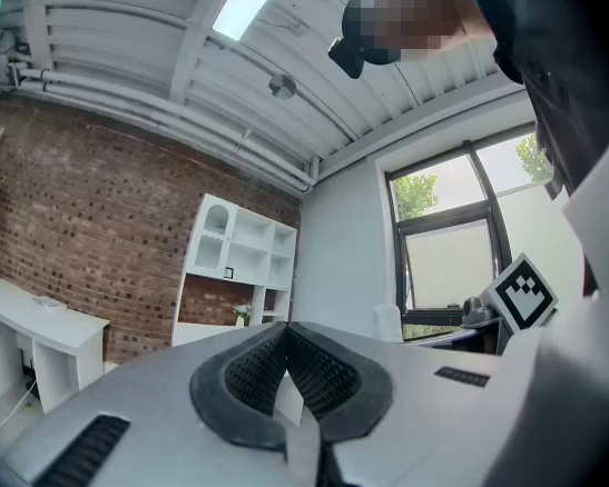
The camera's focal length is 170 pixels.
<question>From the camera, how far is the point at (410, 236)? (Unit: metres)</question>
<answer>It's about 1.601 m away.</answer>
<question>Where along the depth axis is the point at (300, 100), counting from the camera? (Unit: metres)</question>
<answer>I'd estimate 1.329 m.</answer>
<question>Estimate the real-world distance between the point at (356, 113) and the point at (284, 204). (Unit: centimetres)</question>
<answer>137.7 cm or so.</answer>
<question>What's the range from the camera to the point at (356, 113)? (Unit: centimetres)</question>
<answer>I'd say 146.0 cm.</answer>
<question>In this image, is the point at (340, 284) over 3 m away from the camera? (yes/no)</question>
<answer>No.</answer>
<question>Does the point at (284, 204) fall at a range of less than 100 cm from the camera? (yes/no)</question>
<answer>No.</answer>
